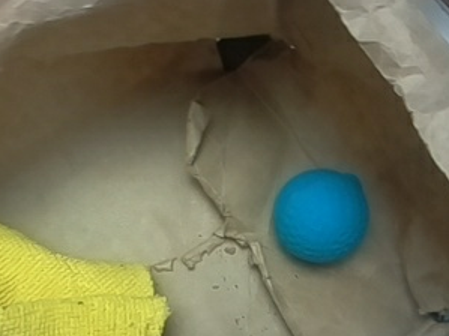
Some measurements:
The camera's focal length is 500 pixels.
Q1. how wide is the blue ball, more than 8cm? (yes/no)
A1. no

